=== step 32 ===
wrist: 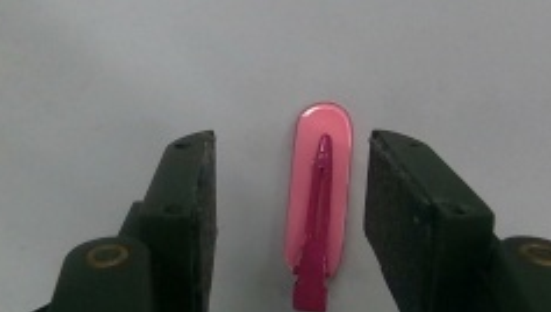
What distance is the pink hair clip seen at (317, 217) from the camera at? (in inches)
5.2 in.
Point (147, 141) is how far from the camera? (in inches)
5.5 in.
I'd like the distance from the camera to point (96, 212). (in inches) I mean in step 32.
5.5 in.
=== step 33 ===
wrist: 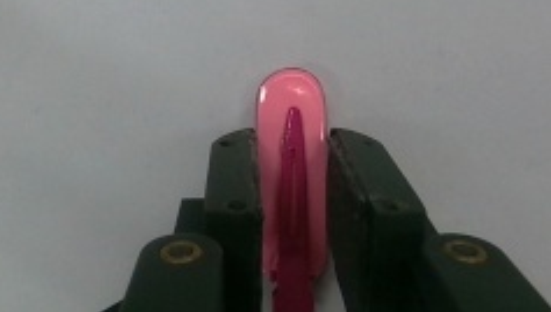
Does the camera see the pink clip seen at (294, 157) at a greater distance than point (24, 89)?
No.
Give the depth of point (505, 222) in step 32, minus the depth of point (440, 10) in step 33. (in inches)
0.8 in.
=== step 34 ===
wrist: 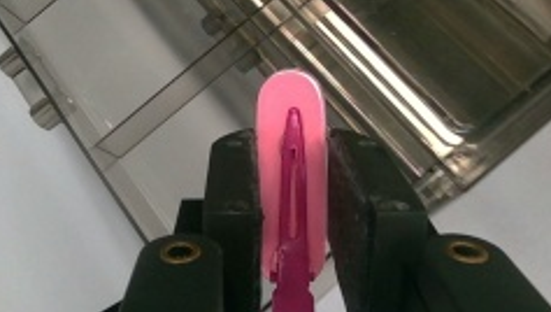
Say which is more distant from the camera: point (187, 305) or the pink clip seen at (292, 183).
The pink clip seen at (292, 183).
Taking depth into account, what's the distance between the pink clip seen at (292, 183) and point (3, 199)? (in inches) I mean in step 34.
8.3 in.
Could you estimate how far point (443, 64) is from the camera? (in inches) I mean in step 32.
5.4 in.
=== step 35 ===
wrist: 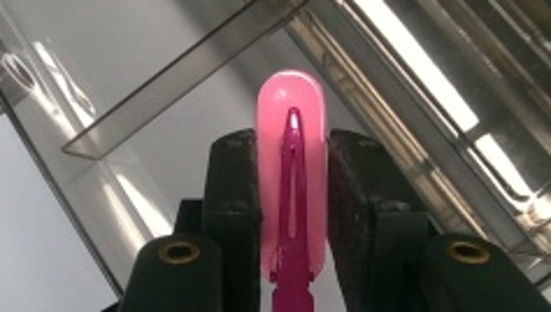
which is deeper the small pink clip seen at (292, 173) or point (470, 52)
Point (470, 52).
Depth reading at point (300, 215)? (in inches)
3.7 in.
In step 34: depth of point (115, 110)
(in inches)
10.1 in.
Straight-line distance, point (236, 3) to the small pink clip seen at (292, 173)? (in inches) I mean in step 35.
4.9 in.
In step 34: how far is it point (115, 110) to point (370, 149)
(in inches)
7.6 in.
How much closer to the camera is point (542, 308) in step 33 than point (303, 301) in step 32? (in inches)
2.7 in.
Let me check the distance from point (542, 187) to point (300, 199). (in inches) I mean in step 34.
6.5 in.
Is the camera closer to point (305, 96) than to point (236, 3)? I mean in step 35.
Yes.
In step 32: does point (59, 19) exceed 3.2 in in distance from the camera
Yes.
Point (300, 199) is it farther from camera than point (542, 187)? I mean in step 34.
No.
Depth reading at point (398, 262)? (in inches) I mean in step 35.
3.0 in.
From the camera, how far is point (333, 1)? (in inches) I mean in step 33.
4.6 in.
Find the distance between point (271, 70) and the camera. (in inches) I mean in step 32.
5.5 in.
